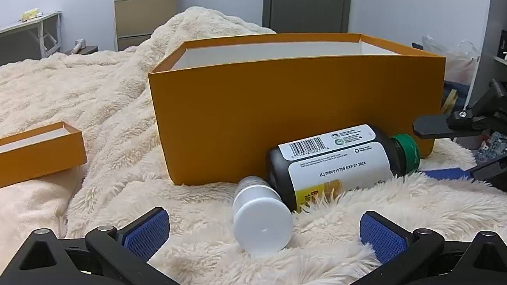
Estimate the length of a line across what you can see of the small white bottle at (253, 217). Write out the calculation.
Actual span ≈ 3.3 cm
Edge pixels: (233, 219), (291, 215)
Span in pixels = √((291 − 233)² + (219 − 215)²) = 58 px
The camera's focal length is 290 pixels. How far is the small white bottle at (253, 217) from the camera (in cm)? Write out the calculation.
Distance = focal length × actual span ÷ span in pixels = 290 × 3.3 ÷ 58 = 16.5 cm
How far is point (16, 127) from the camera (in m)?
0.550
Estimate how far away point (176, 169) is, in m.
0.263
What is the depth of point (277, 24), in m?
2.203
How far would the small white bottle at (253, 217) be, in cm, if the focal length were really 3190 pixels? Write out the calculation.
Distance = focal length × actual span ÷ span in pixels = 3190 × 3.3 ÷ 58 = 181.5 cm
